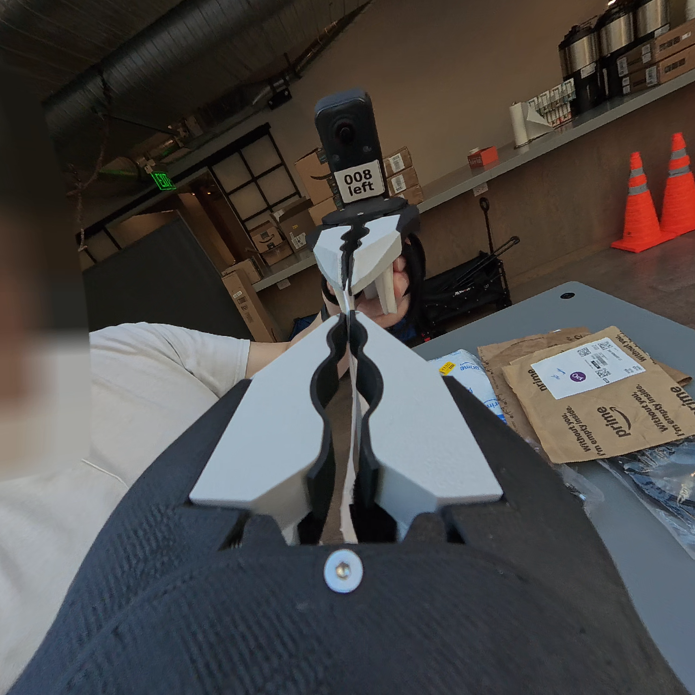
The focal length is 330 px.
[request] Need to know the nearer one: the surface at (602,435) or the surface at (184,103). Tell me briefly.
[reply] the surface at (602,435)
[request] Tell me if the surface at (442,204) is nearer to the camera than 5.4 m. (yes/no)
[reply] Yes.
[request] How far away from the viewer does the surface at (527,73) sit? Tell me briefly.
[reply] About 3.95 m from the camera.
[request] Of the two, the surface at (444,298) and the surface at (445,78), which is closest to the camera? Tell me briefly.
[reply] The surface at (444,298) sits closer.
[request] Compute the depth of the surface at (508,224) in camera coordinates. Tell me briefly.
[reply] Around 2.72 m.
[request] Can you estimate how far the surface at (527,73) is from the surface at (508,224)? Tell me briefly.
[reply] Somewhere around 2.78 m.
